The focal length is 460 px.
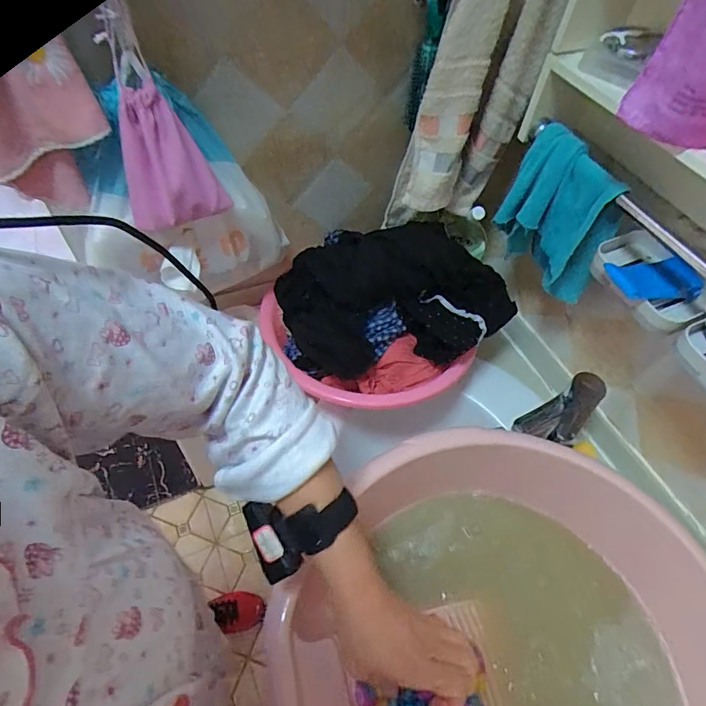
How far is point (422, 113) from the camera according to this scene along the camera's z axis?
21.79 inches

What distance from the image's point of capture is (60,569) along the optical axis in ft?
0.73

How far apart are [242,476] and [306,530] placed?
0.07 meters

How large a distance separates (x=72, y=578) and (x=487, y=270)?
601mm

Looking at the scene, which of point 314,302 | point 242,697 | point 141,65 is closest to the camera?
point 141,65

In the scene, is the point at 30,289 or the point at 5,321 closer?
the point at 5,321

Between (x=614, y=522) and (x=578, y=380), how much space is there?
0.19 metres

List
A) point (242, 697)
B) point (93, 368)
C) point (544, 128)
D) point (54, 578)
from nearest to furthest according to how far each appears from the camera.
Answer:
1. point (54, 578)
2. point (93, 368)
3. point (544, 128)
4. point (242, 697)

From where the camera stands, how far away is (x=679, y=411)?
23.94 inches

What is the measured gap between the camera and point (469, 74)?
1.674 ft

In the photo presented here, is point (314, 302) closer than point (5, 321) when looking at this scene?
No

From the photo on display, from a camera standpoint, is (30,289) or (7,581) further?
(30,289)

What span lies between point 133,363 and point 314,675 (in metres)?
0.34

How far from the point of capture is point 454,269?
66.7 cm

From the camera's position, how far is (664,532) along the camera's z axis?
50.1 centimetres

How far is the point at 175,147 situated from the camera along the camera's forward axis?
1.540 ft

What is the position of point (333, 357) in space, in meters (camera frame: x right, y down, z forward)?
(-0.028, 0.006, 0.673)

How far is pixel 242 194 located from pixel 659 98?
0.44 m

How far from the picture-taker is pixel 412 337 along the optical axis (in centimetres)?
70.1

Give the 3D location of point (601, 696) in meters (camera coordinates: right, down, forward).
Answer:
(0.262, 0.361, 0.488)

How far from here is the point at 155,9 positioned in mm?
458

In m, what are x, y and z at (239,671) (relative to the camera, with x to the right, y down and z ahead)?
(-0.283, 0.793, 1.153)
